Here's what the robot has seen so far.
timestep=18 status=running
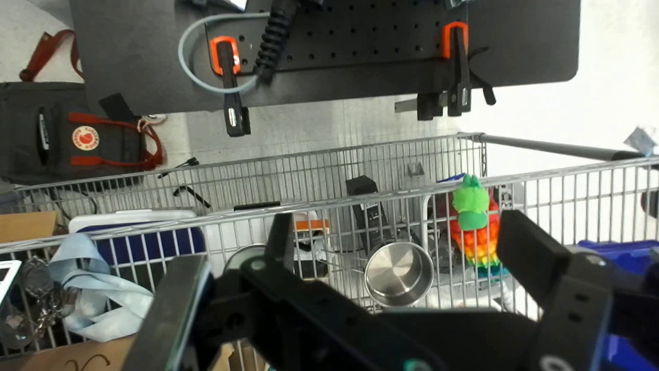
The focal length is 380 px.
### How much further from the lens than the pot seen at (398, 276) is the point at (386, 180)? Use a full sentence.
Relative to the pot seen at (398, 276), the point at (386, 180) is further back by 27.5 in.

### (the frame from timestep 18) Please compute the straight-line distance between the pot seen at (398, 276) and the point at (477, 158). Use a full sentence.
The segment joining the pot seen at (398, 276) and the point at (477, 158) has a length of 32.9 in.

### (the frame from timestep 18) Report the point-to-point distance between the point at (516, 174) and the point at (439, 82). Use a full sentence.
The real-world distance between the point at (516, 174) and the point at (439, 82) is approximately 7.9 in.

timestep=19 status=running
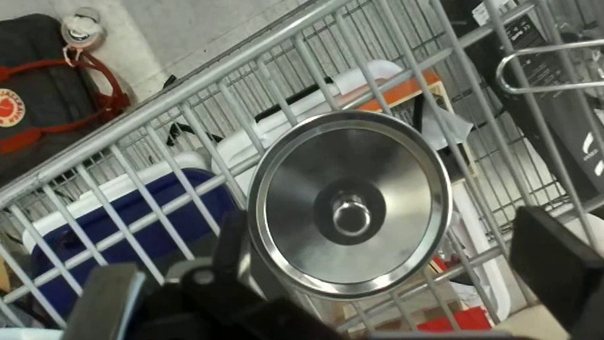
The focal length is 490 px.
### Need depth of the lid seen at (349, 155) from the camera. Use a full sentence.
Seen from the camera, the lid seen at (349, 155) lies at a depth of 9.8 in.

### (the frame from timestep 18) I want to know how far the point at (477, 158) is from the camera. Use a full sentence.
The camera is separated from the point at (477, 158) by 48.7 in.

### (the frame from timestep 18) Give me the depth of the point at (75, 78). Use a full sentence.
From where the picture was taken, the point at (75, 78) is about 43.2 in away.

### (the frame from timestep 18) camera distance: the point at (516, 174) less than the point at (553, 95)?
Yep

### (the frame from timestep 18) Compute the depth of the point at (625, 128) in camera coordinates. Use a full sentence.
Seen from the camera, the point at (625, 128) lies at a depth of 53.1 in.

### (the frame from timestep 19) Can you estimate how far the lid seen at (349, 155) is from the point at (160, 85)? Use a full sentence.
The actual distance between the point at (160, 85) and the lid seen at (349, 155) is close to 30.3 in.

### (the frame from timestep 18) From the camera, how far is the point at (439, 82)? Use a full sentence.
The point at (439, 82) is at a depth of 18.8 in.

